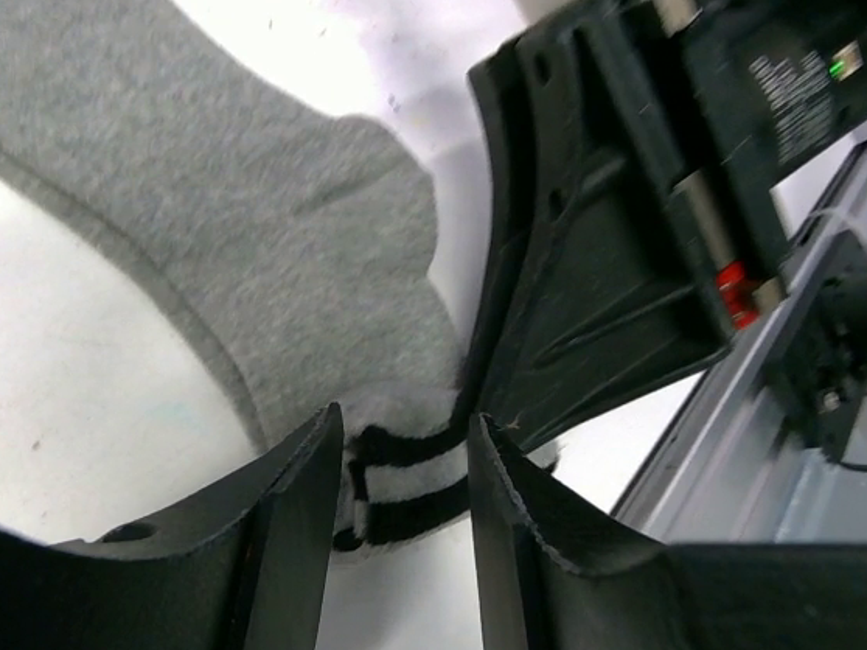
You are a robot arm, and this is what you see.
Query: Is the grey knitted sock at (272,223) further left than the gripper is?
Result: yes
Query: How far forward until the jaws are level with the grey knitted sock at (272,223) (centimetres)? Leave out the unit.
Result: 7.1
